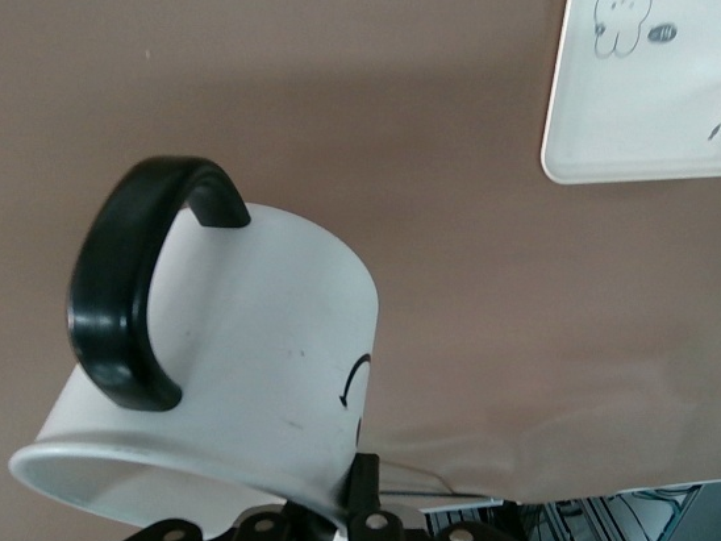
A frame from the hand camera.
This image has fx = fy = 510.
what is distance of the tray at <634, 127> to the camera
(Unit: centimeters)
The estimated depth of the tray at <634, 127> from the camera is 51.2 centimeters.
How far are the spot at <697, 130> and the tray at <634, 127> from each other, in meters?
The spot at <697, 130> and the tray at <634, 127> are 0.074 meters apart.
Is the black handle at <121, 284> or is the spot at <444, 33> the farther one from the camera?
Comparing how far the black handle at <121, 284> and the spot at <444, 33> are from the camera, the farther is the spot at <444, 33>.
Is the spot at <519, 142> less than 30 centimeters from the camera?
No.
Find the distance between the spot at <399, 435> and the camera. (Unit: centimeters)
The estimated depth of the spot at <399, 435> from the camera is 71.6 centimeters.
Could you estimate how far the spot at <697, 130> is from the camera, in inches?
The camera is separated from the spot at <697, 130> by 20.6 inches.
